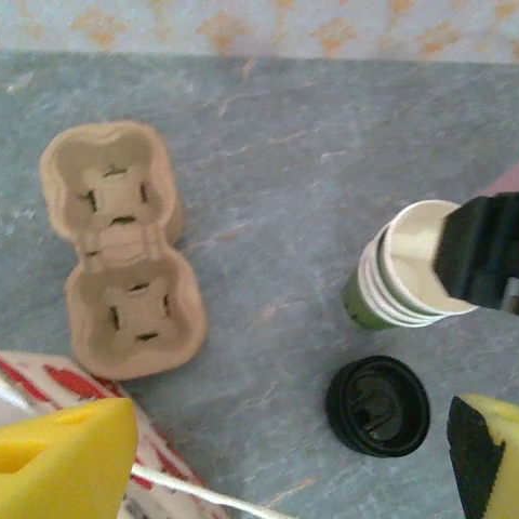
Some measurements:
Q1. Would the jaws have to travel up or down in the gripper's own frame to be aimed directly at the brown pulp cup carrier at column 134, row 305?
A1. down

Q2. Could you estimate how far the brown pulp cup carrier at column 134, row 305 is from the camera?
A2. 38.6 centimeters

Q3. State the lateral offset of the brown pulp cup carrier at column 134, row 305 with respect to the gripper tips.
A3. left: 13.9 centimeters

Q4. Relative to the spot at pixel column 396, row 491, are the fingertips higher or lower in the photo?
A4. higher

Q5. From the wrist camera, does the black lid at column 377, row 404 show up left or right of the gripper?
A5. right

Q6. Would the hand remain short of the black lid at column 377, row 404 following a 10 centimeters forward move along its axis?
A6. yes

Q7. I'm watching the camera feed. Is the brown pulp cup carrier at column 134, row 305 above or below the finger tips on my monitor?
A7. above

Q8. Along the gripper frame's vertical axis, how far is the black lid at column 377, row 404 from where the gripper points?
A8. down: 22.8 centimeters

